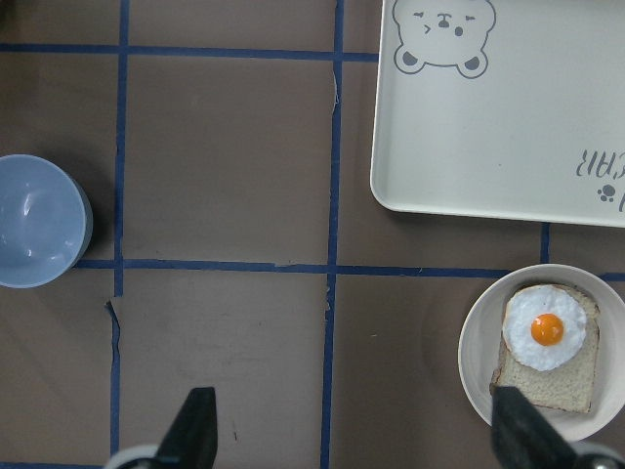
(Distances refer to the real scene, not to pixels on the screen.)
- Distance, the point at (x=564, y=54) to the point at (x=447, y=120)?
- 15.1 cm
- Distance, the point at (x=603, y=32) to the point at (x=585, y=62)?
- 3.8 cm
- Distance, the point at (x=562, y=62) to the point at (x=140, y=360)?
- 58.3 cm
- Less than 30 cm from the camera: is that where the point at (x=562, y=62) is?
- no
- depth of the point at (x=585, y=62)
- 50.5 cm
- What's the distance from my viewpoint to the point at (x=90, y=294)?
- 51.1 cm
